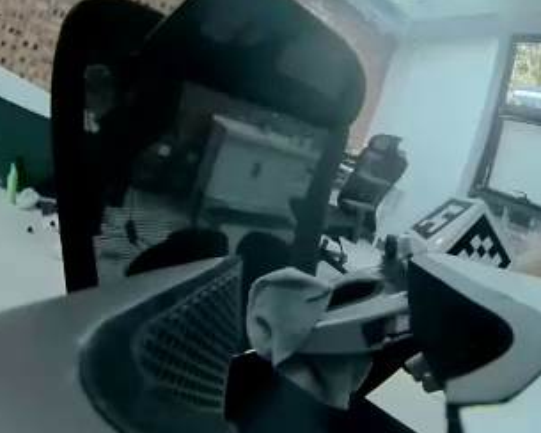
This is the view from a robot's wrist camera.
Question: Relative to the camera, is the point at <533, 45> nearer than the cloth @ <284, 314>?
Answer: Nope

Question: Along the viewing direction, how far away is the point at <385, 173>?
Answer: ~1.86 meters

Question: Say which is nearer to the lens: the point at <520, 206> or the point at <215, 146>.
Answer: The point at <215, 146>

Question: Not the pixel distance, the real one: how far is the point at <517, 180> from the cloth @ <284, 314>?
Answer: ~2.76 meters

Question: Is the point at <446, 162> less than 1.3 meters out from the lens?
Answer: Nope

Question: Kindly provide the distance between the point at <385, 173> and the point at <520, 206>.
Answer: ~1.40 meters

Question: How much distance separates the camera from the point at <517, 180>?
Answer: ~1.83 meters

